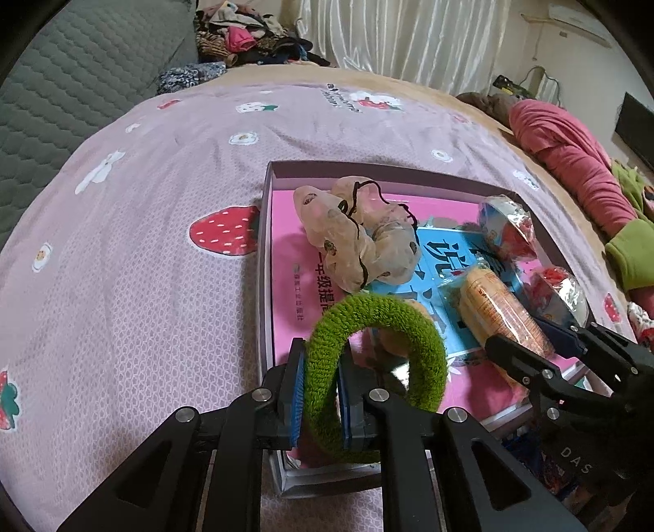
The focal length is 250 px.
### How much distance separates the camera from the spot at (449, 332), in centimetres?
15.2 centimetres

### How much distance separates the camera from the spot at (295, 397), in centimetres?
8.3 centimetres

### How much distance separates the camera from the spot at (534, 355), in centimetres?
10.0 centimetres

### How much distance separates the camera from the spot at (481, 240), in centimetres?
21.4 centimetres

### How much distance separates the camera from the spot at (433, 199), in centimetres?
23.7 centimetres

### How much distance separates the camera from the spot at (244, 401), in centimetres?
7.6 centimetres

